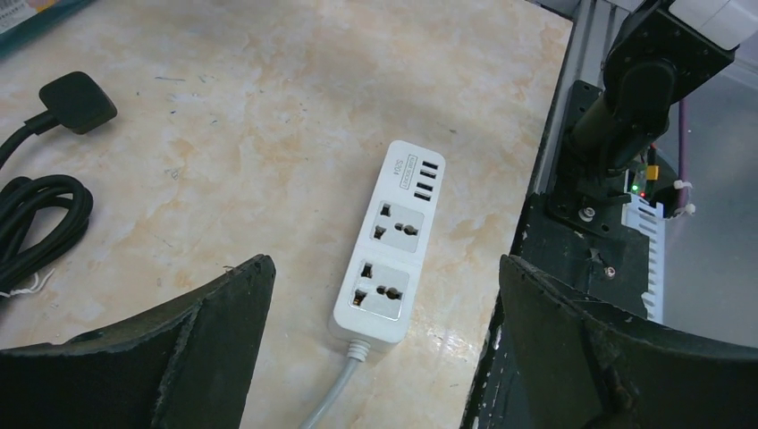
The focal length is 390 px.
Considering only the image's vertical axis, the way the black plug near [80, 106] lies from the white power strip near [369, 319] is up.
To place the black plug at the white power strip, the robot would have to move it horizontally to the right in the image.
